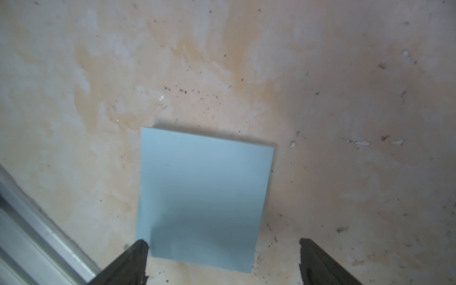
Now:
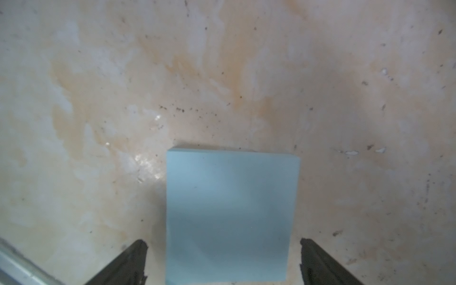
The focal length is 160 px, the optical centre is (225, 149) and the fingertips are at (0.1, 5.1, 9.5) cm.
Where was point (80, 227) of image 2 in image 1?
[92, 195]
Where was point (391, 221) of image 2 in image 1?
[408, 223]
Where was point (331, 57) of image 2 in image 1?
[342, 38]
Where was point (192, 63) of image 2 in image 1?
[195, 46]
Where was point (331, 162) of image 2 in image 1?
[338, 151]
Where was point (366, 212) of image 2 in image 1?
[377, 210]
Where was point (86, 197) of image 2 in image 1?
[98, 169]
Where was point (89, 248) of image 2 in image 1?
[99, 215]
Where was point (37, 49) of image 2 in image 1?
[64, 35]
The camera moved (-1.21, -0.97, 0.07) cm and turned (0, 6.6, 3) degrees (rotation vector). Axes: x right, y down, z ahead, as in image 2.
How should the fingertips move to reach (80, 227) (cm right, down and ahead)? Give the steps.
In image 1: (92, 195)
Lens distortion: small
Corrected for the turn = (92, 195) rotated by (0, -6.6, -3) degrees = (60, 208)
Parallax in x = 60 - 80 = -20 px
Pixels from centre = 60 - 225 = -165 px
Depth = (focal length × move right - pixels from centre × move ahead) / parallax = (160 × (-1.21) - (-165) × 0.07) / (-20) = (-193.6 - (-11.55)) / (-20) = -182.05 / (-20) = 9.1 cm
Right of the camera ≈ -8.3 cm
Down from the camera ≈ 4.2 cm
Offset = (right, down, depth) - fingertips = (-8.3, 4.2, 9.1) - (0.1, 5.1, 9.5) = (-8.4, -0.9, -0.4) cm
Between the fingers? no
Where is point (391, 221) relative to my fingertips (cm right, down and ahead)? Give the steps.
In image 1: (408, 223)
Lens distortion: small
Corrected for the turn = (408, 223) rotated by (0, -6.6, -3) degrees = (373, 207)
Parallax in x = 373 - 391 = -18 px
Pixels from centre = 373 - 225 = 148 px
Depth = (focal length × move right - pixels from centre × move ahead) / parallax = (160 × (-1.21) - 148 × 0.07) / (-18) = (-193.6 - 10.36) / (-18) = -203.96 / (-18) = 11.3 cm
Right of the camera ≈ 11.8 cm
Down from the camera ≈ 4.7 cm
Offset = (right, down, depth) - fingertips = (11.8, 4.7, 11.3) - (0.1, 5.1, 9.5) = (11.7, -0.4, 1.8) cm
Between the fingers? no
